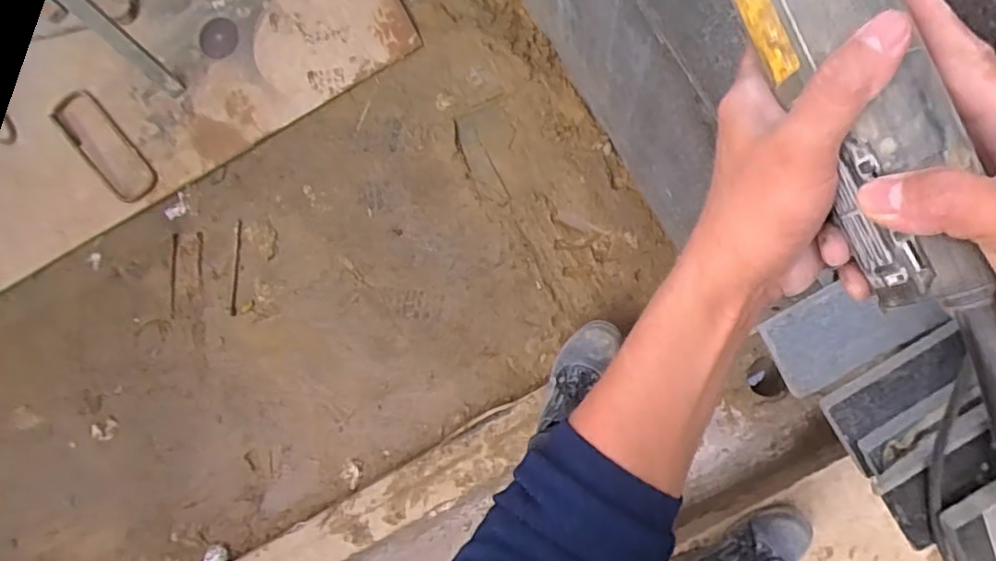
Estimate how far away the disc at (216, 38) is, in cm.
142.2
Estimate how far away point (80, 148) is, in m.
1.443
